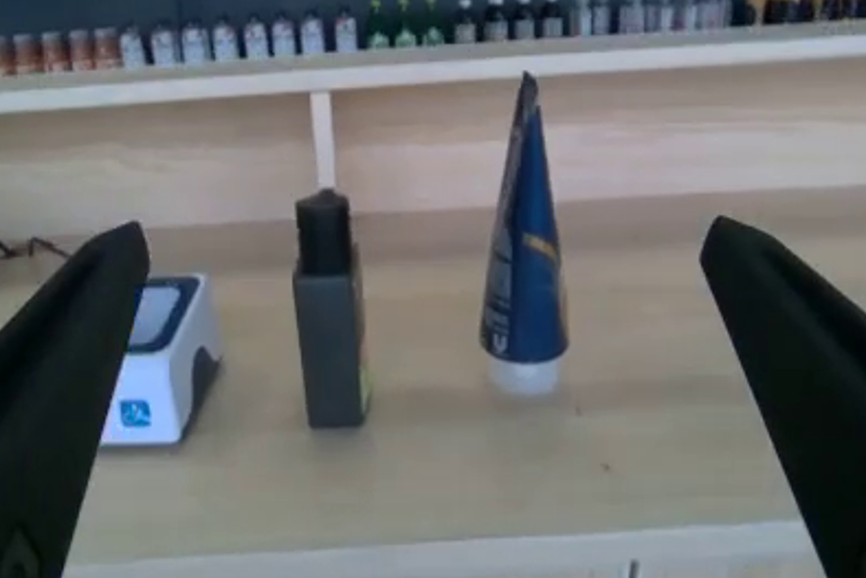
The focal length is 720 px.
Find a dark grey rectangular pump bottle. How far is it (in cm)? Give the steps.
Location: (328, 326)
Opposite edges: (318, 192), (339, 426)
Apparent size = √((339 − 318)² + (426 − 192)²) = 235 px
Actual size ≈ 14.1 cm
Distance from the camera = focal length × actual size / apparent size = 720 × 14.1 / 235 = 43.2 cm
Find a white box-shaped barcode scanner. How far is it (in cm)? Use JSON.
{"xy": [172, 352], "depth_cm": 41.6}
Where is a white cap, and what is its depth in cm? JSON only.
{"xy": [526, 379], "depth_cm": 43.8}
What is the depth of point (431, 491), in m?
0.389
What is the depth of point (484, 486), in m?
0.390
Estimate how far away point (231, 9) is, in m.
2.178
